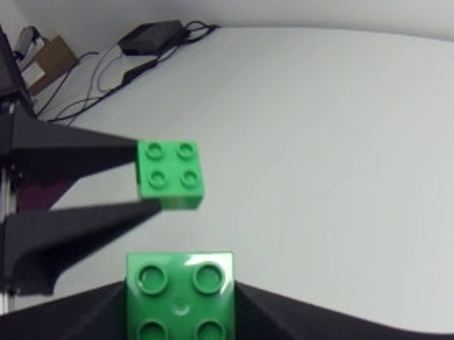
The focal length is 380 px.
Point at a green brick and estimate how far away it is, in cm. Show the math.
Position in the image: (170, 160)
Endpoints: (137, 174), (201, 174)
Size in pixels = 201 − 137 = 64 px
Actual size ≈ 3.2 cm
Depth = focal length × actual size ÷ size in pixels = 380 × 3.2 ÷ 64 = 19.0 cm
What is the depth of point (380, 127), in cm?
44.0
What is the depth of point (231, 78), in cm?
71.9
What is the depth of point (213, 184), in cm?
52.6
